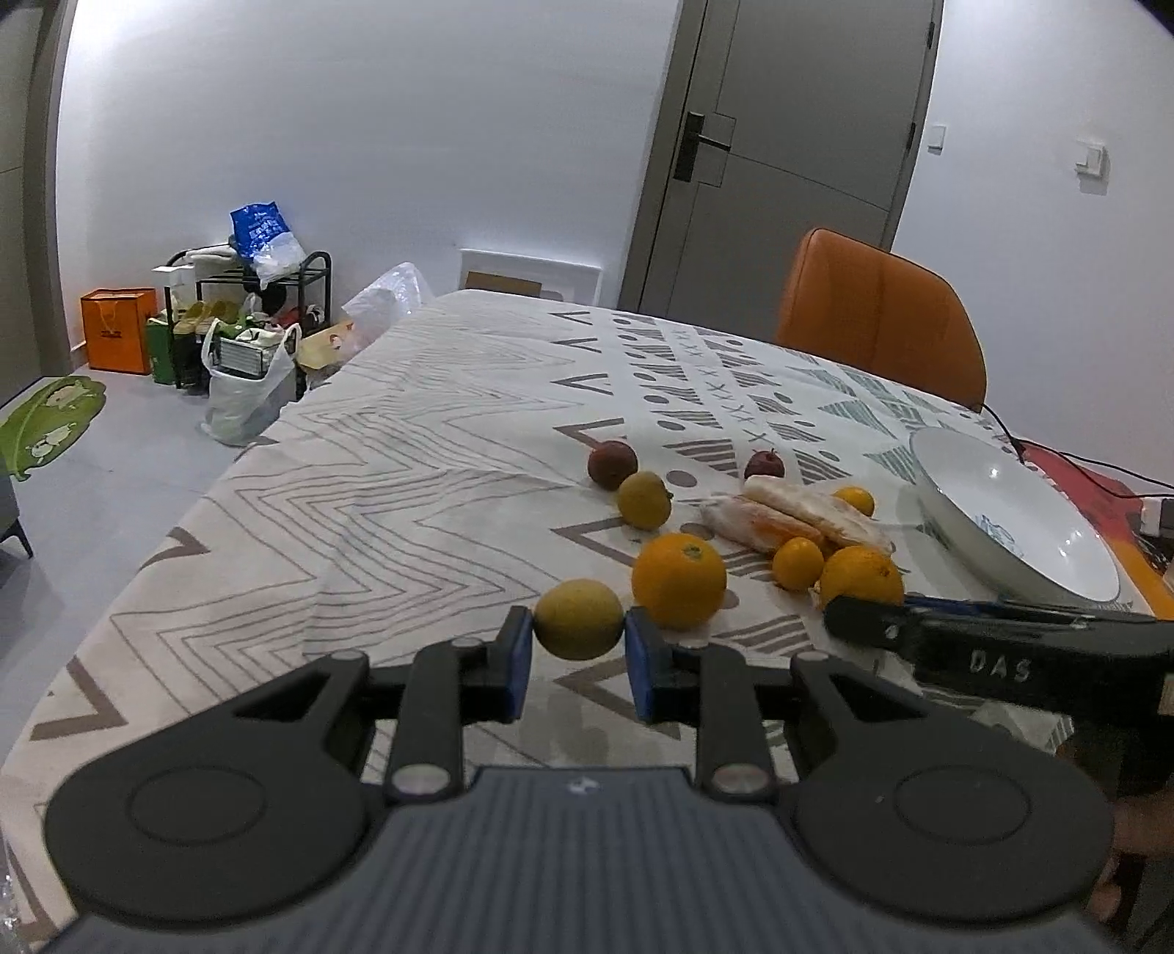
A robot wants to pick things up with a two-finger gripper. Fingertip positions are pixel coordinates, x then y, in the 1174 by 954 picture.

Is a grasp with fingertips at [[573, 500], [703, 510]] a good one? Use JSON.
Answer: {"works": true}

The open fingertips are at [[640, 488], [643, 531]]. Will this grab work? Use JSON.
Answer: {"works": true}

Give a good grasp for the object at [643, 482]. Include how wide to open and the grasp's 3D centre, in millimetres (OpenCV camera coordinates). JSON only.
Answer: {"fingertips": [[569, 495], [712, 523]], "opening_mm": 73, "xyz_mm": [30, 10, 269]}

